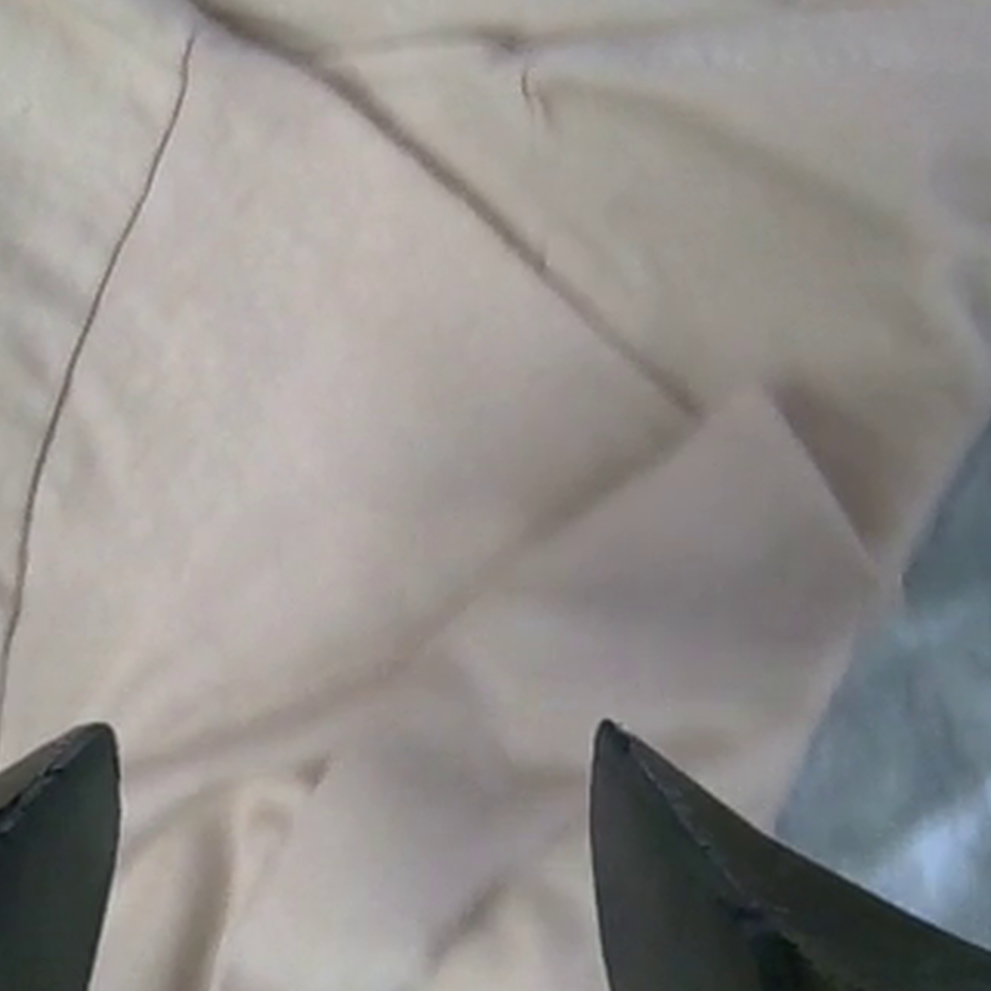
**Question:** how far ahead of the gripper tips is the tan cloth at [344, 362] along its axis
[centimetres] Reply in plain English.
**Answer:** Along the tool axis, the tan cloth sits beyond the tool tip by 7.9 centimetres.

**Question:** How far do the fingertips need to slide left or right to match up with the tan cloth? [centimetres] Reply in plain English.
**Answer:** The lateral move that lines the hand up with the tan cloth is 0.3 centimetres left.

